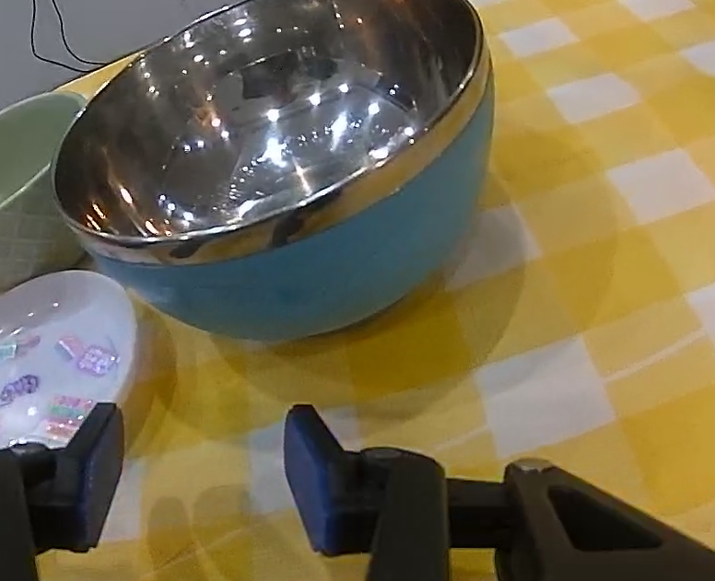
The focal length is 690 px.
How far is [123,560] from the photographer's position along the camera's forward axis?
16.9cm

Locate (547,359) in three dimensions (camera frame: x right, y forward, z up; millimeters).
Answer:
(51, 179, -18)

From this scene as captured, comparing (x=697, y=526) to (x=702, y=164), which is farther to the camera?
(x=702, y=164)

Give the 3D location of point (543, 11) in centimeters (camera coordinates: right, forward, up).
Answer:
(9.2, 29.8, 12.7)

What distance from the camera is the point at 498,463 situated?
0.534 feet

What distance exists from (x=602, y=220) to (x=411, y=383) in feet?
0.258

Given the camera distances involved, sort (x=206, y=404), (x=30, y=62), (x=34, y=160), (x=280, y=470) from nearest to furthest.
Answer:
1. (x=280, y=470)
2. (x=206, y=404)
3. (x=34, y=160)
4. (x=30, y=62)

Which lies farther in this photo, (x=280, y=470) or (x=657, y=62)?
(x=657, y=62)

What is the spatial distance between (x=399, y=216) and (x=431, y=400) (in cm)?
5.5

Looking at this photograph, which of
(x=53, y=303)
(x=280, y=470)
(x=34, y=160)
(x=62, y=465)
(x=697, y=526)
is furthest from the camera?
(x=34, y=160)

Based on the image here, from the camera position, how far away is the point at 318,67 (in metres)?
0.209

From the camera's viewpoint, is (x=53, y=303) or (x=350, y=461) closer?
(x=350, y=461)

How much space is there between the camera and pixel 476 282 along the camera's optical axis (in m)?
0.203

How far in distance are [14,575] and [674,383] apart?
0.154 metres

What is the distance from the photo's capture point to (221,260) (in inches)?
5.66

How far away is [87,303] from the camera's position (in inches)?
9.27

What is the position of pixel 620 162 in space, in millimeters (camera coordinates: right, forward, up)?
(90, 219, 41)

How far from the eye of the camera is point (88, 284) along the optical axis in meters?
0.236

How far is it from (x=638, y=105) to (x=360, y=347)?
0.454 feet

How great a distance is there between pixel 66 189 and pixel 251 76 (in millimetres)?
72

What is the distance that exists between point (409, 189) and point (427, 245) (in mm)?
24

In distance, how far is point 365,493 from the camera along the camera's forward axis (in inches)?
3.78

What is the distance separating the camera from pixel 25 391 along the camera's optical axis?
0.219 m
